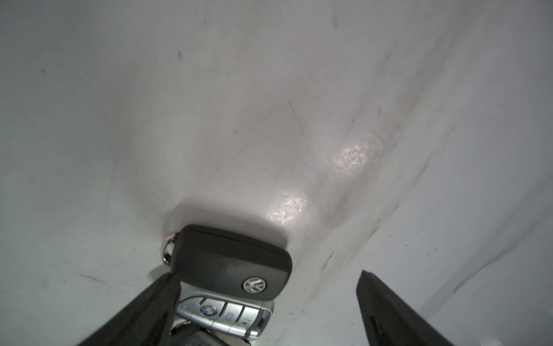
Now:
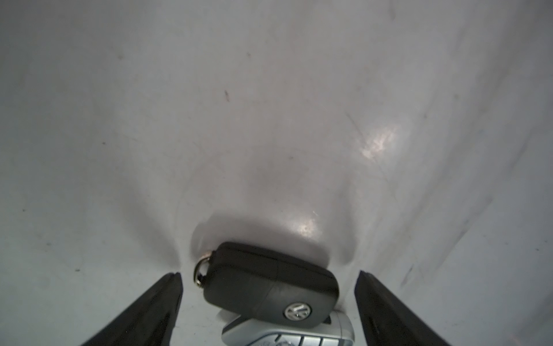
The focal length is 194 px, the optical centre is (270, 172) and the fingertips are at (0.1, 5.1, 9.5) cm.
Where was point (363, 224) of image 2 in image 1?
[294, 208]
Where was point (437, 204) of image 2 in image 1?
[356, 201]
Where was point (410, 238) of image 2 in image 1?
[332, 227]
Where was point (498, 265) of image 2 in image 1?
[399, 263]
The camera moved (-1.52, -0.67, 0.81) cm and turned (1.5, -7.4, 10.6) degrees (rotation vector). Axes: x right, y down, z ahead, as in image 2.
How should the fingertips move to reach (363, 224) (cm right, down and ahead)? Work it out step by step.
Same point in image 1: (294, 208)
Lens distortion: small
Without the rotation = (294, 208) rotated by (-1.5, 7.4, -10.6) degrees = (327, 207)
Shift in x = 327 − 363 = -36 px
Pixels from centre = 327 − 270 = 57 px
Depth = (focal length × move right − pixels from centre × move ahead) / shift = (194 × (-1.52) − 57 × 0.81) / (-36) = (-294.88 − 46.17) / (-36) = -341.05 / (-36) = 9.5 cm
Right of the camera ≈ 4.5 cm
Down from the camera ≈ 2.3 cm
From the fingertips = (right, down, depth) − fingertips = (4.5, 2.3, 9.5) − (0.1, 5.1, 9.5) = (4.4, -2.8, 0.0) cm
Between the fingers? no
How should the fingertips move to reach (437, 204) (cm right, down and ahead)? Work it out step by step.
Same point in image 1: (356, 201)
Lens distortion: small
Without the rotation = (356, 201) rotated by (-1.5, 7.4, -10.6) degrees = (393, 188)
Shift in x = 393 − 437 = -44 px
Pixels from centre = 393 − 270 = 123 px
Depth = (focal length × move right − pixels from centre × move ahead) / shift = (194 × (-1.52) − 123 × 0.81) / (-44) = (-294.88 − 99.63) / (-44) = -394.51 / (-44) = 9.0 cm
Right of the camera = (x − centre x) × depth / focal length = (437 − 270) × 9.0 / 194 = 7.7 cm
Down from the camera = (y − centre y) × depth / focal length = (204 − 172) × 9.0 / 194 = 1.5 cm
From the fingertips = (right, down, depth) − fingertips = (7.7, 1.5, 9.0) − (0.1, 5.1, 9.5) = (7.6, -3.6, -0.5) cm
Between the fingers? no
